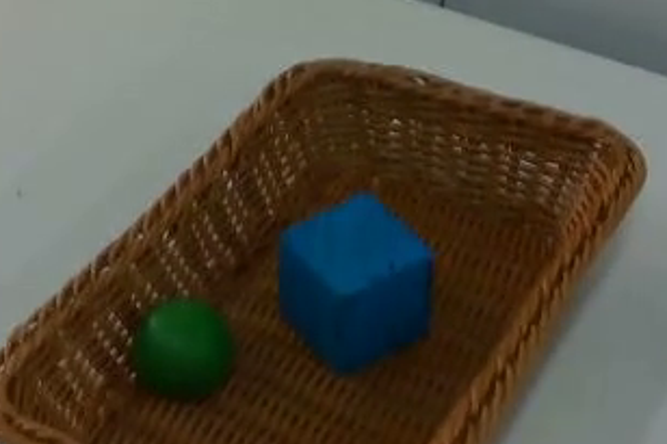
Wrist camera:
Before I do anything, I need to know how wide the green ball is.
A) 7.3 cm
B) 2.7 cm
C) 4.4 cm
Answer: C
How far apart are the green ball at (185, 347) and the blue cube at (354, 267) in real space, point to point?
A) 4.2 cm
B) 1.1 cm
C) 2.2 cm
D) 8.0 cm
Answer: D
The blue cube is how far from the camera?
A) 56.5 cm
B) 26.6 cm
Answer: A
